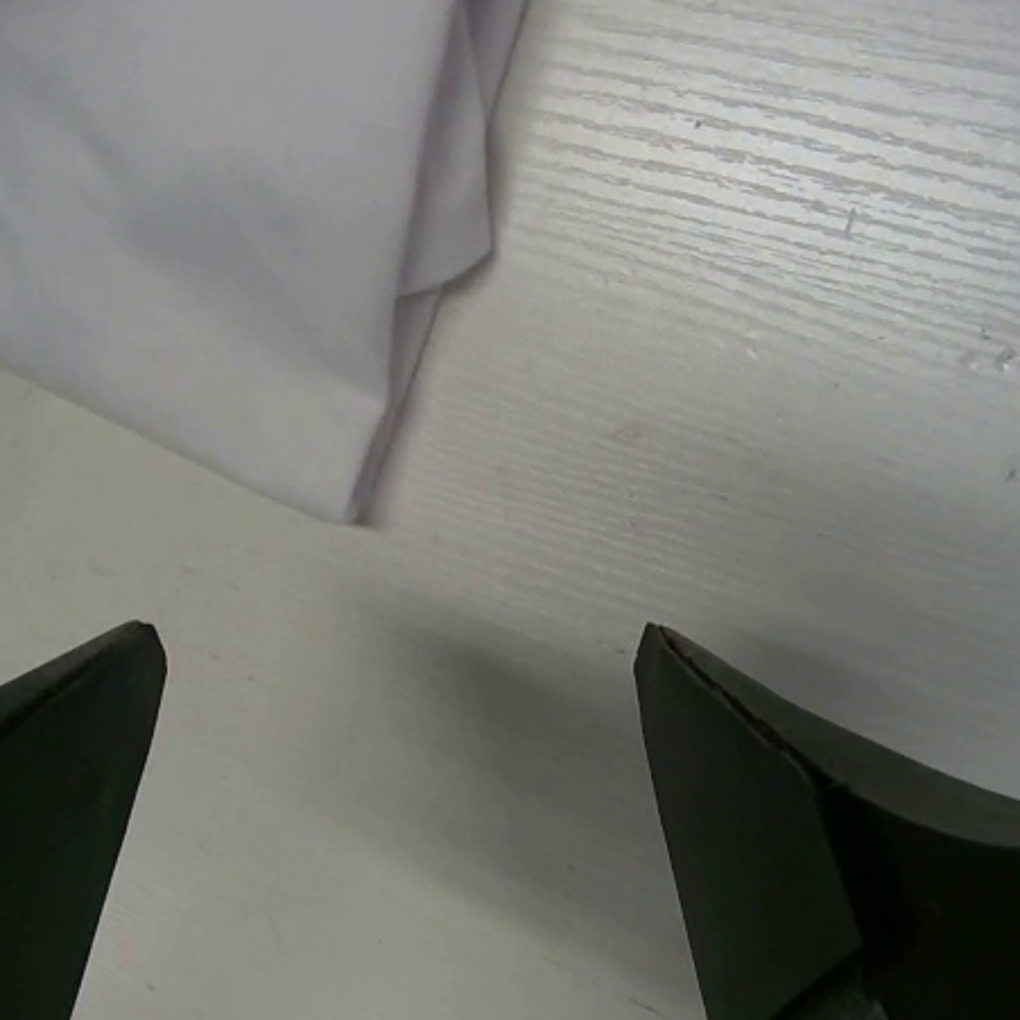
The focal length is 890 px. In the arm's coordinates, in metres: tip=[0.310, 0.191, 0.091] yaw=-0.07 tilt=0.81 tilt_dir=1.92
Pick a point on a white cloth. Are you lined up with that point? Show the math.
White cloth: pixel (195, 209)
Spot straight below the gripper: (536, 570)
Error right in the image ~ -0.097 m
Error up in the image ~ 0.092 m
Image right, in the arm's axes = (cos(yaw), sin(yaw)) = (cos(-0.07), sin(-0.07)) = (0.998, -0.070)
Image up, in the arm's axes = (-sin(yaw), cos(yaw)) = (0.070, 0.998)
Move = error right * image right + error up * image up = -0.097 * (0.998, -0.070) + 0.092 * (0.070, 0.998) = (-0.090, 0.099) m
Goal = tip + move = (0.310, 0.191) + (-0.090, 0.099) = (0.220, 0.290) m
Length of the move = sqrt((-0.090)**2 + 0.099**2) = 0.134 m
Lined up (within 0.02 m)? 0.134 >= 0.02, so no
